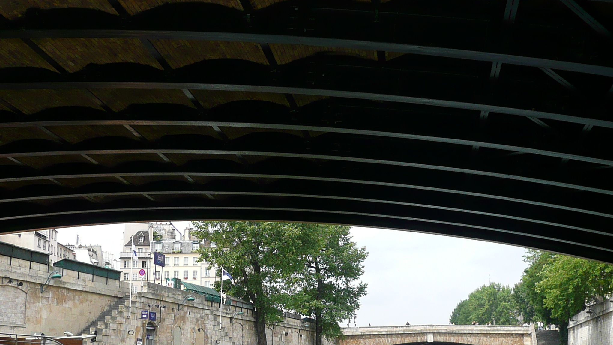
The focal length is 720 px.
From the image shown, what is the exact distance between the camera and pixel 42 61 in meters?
10.3

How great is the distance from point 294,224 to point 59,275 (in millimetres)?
19050

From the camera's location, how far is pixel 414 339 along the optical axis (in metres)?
63.1

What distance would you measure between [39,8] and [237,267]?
3820 centimetres

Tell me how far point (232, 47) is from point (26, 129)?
5.27 meters

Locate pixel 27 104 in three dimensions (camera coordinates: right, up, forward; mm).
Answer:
(-4647, 1126, 11954)

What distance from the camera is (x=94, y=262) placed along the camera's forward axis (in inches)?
2659

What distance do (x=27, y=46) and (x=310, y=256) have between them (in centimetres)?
4557

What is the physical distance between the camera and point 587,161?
11.8 m

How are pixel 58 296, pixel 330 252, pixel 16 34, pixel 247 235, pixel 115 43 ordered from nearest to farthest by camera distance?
pixel 16 34, pixel 115 43, pixel 58 296, pixel 247 235, pixel 330 252

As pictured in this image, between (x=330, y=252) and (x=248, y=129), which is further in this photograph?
(x=330, y=252)

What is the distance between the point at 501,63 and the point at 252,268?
39929mm

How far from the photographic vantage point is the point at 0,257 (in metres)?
29.3

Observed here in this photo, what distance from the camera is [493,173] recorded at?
12.3 metres

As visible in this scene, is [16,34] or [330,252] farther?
[330,252]

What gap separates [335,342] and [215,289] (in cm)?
1772

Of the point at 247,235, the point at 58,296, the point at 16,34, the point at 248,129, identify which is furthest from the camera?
the point at 247,235

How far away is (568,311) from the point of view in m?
48.5

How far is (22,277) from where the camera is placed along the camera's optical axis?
1183 inches

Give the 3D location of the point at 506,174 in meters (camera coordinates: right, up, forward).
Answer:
(3.38, -0.04, 12.34)

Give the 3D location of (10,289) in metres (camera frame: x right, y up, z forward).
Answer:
(-12.32, -4.85, 29.49)

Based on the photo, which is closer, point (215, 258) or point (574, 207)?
point (574, 207)

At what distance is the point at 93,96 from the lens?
1144 cm
